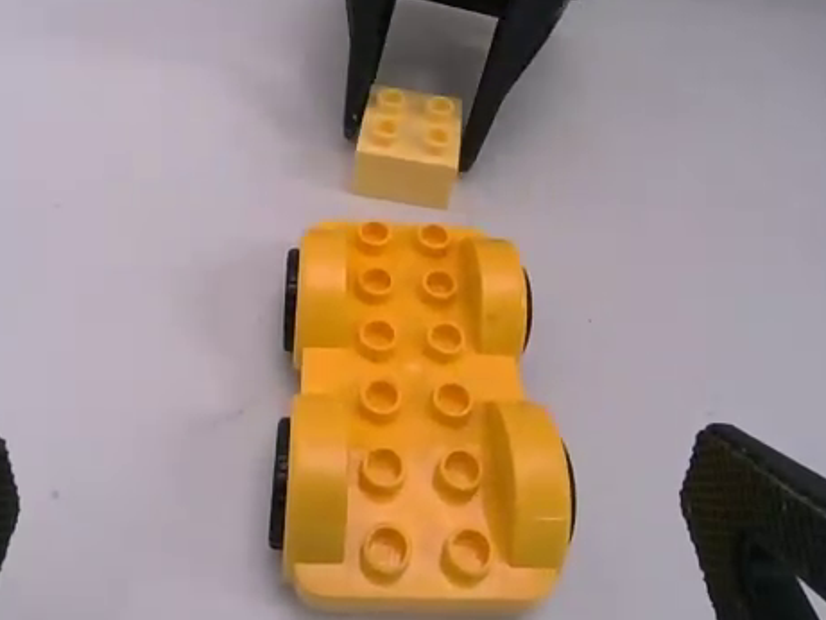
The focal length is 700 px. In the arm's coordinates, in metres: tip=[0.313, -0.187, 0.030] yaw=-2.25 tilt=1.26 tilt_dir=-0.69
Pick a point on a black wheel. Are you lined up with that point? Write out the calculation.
Black wheel: pixel (283, 423)
Where the gripper would land, going straight down: (343, 599)
Error right in the image ≈ -0.013 m
Error up in the image ≈ 0.032 m
Image right, in the arm's axes = (cos(yaw), sin(yaw)) = (cos(-2.25), sin(-2.25)) = (-0.628, -0.778)
Image up, in the arm's axes = (-sin(yaw), cos(yaw)) = (0.778, -0.628)
Move = error right × image right + error up × image up = -0.013 × (-0.628, -0.778) + 0.032 × (0.778, -0.628) = (0.033, -0.010) m
New position = tip + move = (0.313, -0.187) + (0.033, -0.010) = (0.346, -0.197) m
Distance to move = √(0.033² + (-0.010)²) = 0.034 m
Lined up (within 0.02 m)? 0.034 ≥ 0.02, so no
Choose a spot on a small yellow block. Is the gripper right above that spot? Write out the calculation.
Small yellow block: pixel (407, 158)
Where the gripper would land, going straight down: (343, 599)
Error right in the image ≈ 0.019 m
Error up in the image ≈ 0.122 m
Image right, in the arm's axes = (cos(yaw), sin(yaw)) = (cos(-2.25), sin(-2.25)) = (-0.628, -0.778)
Image up, in the arm's axes = (-sin(yaw), cos(yaw)) = (0.778, -0.628)
Move = error right × image right + error up × image up = 0.019 × (-0.628, -0.778) + 0.122 × (0.778, -0.628) = (0.083, -0.091) m
New position = tip + move = (0.313, -0.187) + (0.083, -0.091) = (0.396, -0.278) m
Distance to move = √(0.083² + (-0.091)²) = 0.123 m
Lined up (within 0.02 m)? 0.123 ≥ 0.02, so no
